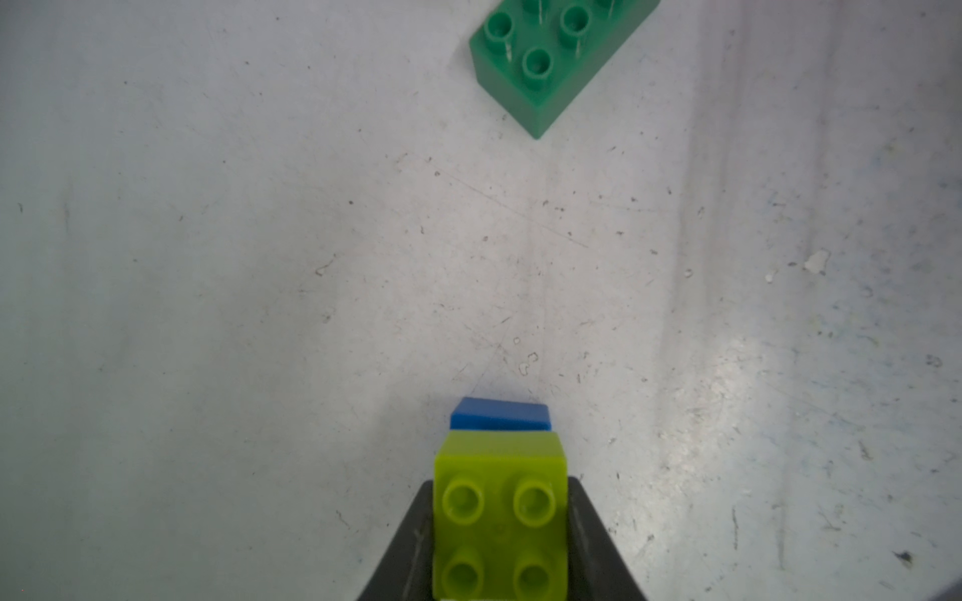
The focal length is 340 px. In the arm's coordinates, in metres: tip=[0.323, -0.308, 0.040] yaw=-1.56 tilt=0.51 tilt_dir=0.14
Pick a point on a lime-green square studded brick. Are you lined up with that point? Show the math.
Lime-green square studded brick: pixel (499, 472)
Where the gripper would land: (498, 492)
Gap right in the picture ≈ 0.002 m
Gap up in the picture ≈ 0.014 m
Picture right, in the arm's axes = (cos(yaw), sin(yaw)) = (cos(-1.56), sin(-1.56)) = (0.011, -1.000)
Picture up, in the arm's axes = (-sin(yaw), cos(yaw)) = (1.000, 0.011)
Move = gap right × picture right + gap up × picture up = 0.002 × (0.011, -1.000) + 0.014 × (1.000, 0.011) = (0.014, -0.002) m
Goal = tip + move = (0.323, -0.308) + (0.014, -0.002) = (0.337, -0.310) m
Distance to move = √(0.014² + (-0.002)²) = 0.014 m
Lined up (within 0.02 m)? 0.014 < 0.02, so yes
